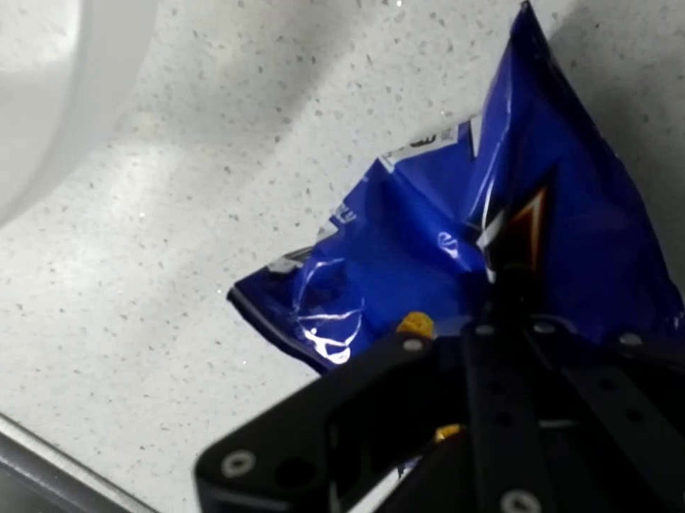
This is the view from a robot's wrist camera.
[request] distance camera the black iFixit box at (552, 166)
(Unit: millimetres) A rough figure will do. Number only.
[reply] Black iFixit box not found.
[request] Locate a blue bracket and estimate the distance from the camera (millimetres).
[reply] Not in this picture.
[request] Quick one: the blue packet at (414, 239) nearer the lens than the spot at pixel (4, 313)?
[reply] Yes.
